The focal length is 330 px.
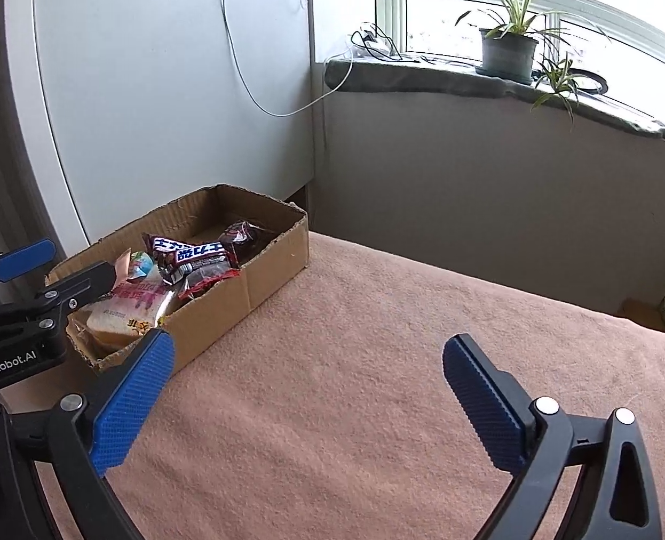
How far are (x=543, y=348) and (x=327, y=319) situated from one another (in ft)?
0.723

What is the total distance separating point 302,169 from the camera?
0.810 meters

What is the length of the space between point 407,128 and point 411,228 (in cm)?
25.9

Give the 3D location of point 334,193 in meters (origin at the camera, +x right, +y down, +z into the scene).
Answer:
(0.008, -0.208, 0.879)

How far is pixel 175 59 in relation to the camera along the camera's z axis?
367 mm

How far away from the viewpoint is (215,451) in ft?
0.660

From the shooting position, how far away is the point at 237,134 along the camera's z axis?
0.555m

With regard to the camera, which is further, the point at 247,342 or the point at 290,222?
the point at 290,222

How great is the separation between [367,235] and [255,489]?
30.58 inches

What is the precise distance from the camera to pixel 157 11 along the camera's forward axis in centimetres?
30.0

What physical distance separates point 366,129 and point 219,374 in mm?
662

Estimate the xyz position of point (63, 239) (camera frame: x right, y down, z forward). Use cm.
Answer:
(-32.4, -2.9, 30.0)

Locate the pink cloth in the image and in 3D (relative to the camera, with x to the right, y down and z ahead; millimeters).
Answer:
(385,384), at (44, 94, 256)

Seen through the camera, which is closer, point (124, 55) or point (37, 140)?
point (37, 140)

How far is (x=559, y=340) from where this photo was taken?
277 millimetres

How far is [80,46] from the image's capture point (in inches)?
9.02

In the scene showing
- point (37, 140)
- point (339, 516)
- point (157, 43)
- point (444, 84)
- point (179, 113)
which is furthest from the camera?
point (444, 84)

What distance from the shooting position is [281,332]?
0.298 metres
